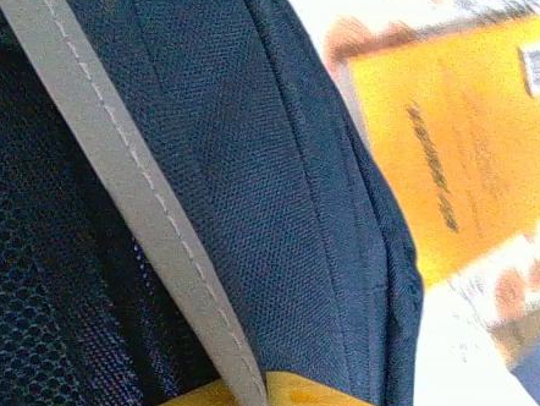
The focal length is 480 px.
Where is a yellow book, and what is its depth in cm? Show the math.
Pixel: (464, 114)
Endpoints: (444, 36), (497, 245)
Span in pixels = √((497 − 444)² + (245 − 36)²) = 216 px
True span ≈ 14.0 cm
Depth = focal length × true span / span in pixels = 480 × 14.0 / 216 = 31.1 cm
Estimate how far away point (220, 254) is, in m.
0.094
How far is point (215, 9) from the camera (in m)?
0.120
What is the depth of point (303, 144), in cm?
12.7
